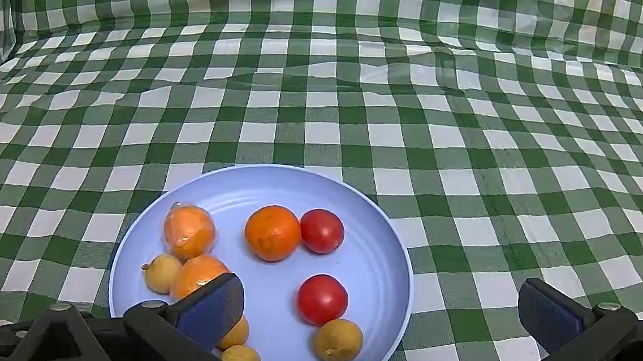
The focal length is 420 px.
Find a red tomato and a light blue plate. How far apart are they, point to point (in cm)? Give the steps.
Red tomato: pixel (320, 294), depth ≈ 24.3 cm
Light blue plate: pixel (371, 264), depth ≈ 28.7 cm
Gap in the image plane ≈ 3.1 cm
Depth gap = 28.7 - 24.3 = 4.4 cm
Total distance = √(gap in the image plane² + depth gap²) = √(3.1² + 4.4²) = 5.4 cm
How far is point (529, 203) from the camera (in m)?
0.37
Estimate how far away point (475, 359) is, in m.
0.24
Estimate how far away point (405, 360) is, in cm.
23.9
